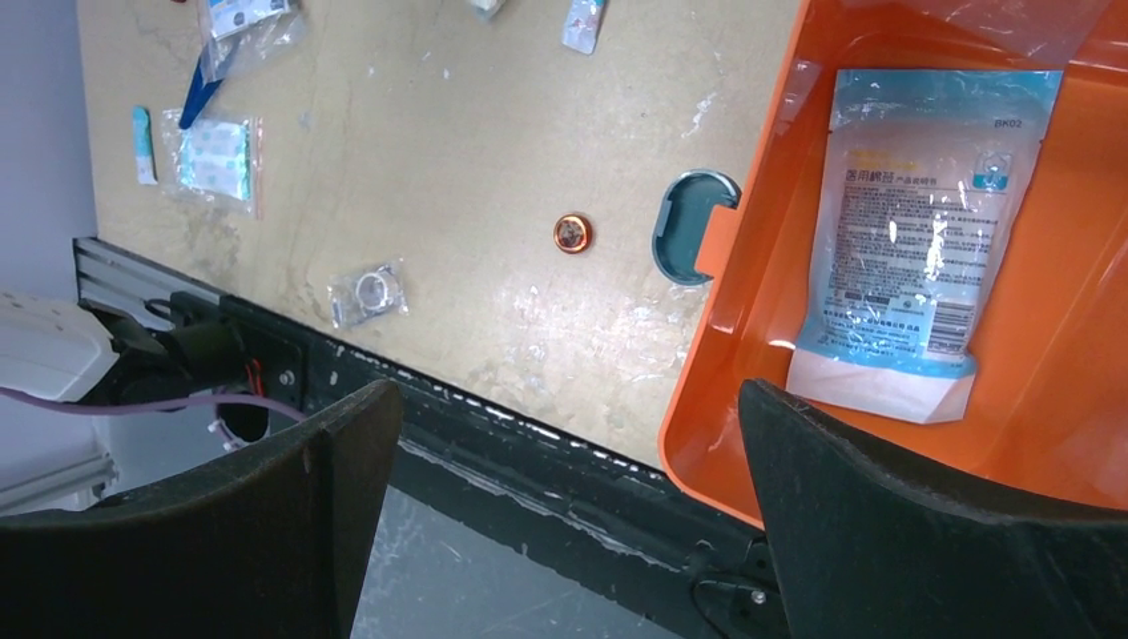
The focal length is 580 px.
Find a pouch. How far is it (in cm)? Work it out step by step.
Pixel: (918, 226)
Edges: (893, 418), (950, 70)
Apparent span = √((950 - 893)² + (418 - 70)²) = 353 px
Real span ≈ 17.5 cm
Distance = focal length × real span / apparent span = 580 × 17.5 / 353 = 28.8 cm
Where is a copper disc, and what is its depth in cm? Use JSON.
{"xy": [572, 233], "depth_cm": 38.6}
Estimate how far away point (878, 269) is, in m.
0.30
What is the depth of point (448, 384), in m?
0.47
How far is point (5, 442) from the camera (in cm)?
67.3
